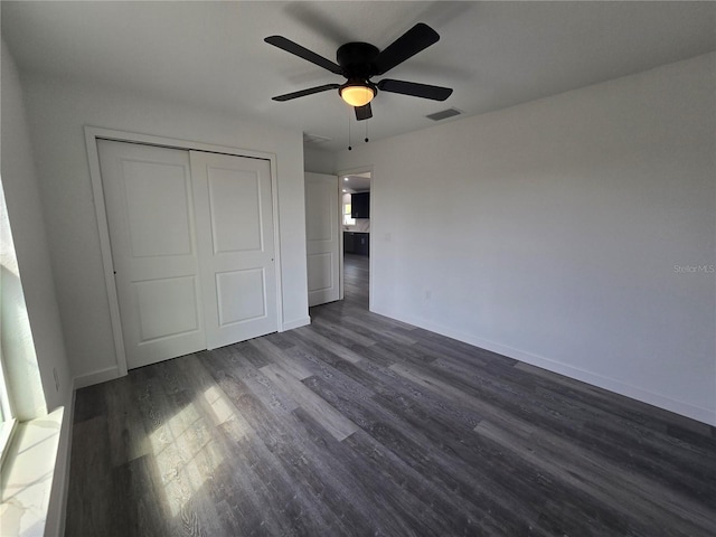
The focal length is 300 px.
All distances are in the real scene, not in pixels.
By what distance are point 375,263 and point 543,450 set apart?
2913 millimetres

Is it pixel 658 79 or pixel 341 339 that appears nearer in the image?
pixel 658 79

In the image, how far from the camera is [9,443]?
1355 mm

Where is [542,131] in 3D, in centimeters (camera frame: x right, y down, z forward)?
(162, -121, 262)

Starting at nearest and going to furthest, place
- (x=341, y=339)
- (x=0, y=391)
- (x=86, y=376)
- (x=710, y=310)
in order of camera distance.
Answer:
(x=0, y=391)
(x=710, y=310)
(x=86, y=376)
(x=341, y=339)

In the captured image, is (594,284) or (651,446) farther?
(594,284)

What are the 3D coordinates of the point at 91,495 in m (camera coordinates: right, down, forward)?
(-1.36, 1.16, 1.52)

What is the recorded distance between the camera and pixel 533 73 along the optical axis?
2162 millimetres

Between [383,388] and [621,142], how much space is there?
265 cm

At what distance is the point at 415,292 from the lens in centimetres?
387

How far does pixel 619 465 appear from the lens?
1.72m

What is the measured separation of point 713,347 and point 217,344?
13.6 ft

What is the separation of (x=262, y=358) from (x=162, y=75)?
8.21 ft

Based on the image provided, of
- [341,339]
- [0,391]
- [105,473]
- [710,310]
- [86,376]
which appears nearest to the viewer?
[0,391]

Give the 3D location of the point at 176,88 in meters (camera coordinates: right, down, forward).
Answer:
(-1.46, -1.44, 2.39)

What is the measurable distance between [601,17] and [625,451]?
250 centimetres

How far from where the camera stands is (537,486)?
5.21 feet

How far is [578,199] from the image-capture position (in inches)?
97.7

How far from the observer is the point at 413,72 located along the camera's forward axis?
215 cm

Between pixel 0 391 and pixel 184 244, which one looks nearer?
pixel 0 391

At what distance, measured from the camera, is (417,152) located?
3590 mm

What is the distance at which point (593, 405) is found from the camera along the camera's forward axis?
89.2 inches

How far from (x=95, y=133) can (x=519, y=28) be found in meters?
3.08
